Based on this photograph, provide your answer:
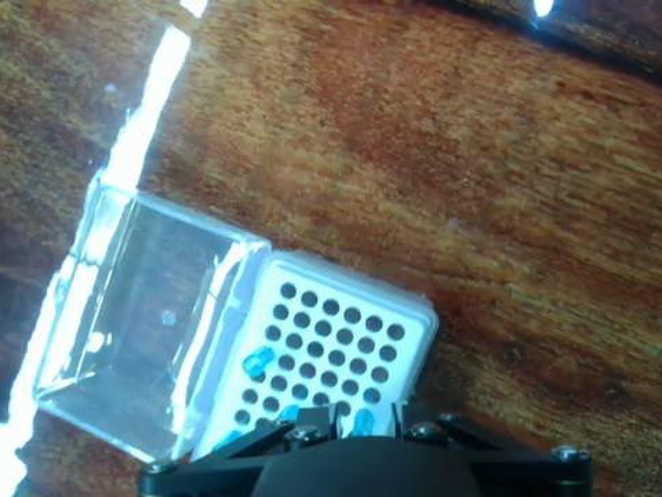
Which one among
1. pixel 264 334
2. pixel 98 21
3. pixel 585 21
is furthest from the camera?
pixel 98 21

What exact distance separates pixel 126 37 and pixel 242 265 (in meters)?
0.139

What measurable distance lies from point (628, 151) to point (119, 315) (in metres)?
0.289

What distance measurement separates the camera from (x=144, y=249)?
14.04 inches

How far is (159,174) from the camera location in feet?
1.157

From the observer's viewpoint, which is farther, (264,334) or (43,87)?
(43,87)

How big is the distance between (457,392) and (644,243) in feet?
0.411

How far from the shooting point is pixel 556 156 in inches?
12.47

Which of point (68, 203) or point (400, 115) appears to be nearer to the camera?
point (400, 115)

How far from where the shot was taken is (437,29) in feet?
1.058

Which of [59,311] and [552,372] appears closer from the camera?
[552,372]

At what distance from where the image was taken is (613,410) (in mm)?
321

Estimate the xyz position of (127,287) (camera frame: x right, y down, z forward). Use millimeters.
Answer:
(-113, 22, 360)

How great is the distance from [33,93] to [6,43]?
0.104ft

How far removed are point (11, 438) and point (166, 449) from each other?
93 millimetres

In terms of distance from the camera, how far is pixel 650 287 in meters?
0.314

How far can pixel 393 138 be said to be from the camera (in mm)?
330

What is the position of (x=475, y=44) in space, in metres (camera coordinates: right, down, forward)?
(0.075, -0.106, 0.320)

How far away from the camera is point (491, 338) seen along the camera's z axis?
32.9 centimetres

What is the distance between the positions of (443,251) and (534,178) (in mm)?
61

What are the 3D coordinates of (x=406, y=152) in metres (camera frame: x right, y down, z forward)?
(0.040, -0.051, 0.330)

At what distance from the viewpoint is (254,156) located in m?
0.343

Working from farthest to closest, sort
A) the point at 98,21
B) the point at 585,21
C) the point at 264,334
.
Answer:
the point at 98,21 → the point at 585,21 → the point at 264,334
